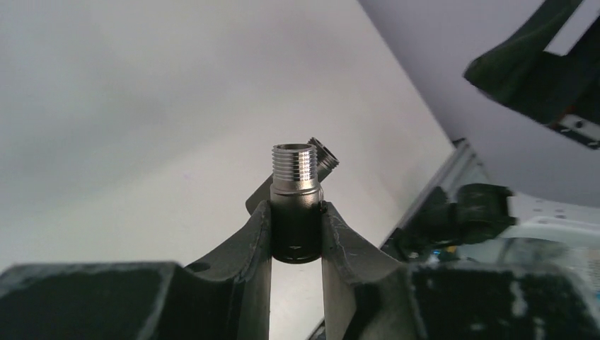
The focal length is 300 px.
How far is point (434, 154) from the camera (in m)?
0.68
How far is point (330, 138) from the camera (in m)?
0.52
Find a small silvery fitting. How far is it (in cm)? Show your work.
Position in the image: (296, 194)
Edges: (271, 203), (320, 203)
Apparent span = 320 - 271 = 49 px
Physical span ~ 2.1 cm
Depth = focal length * physical span / apparent span = 300 * 2.1 / 49 = 12.9 cm
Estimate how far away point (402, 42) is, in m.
0.74
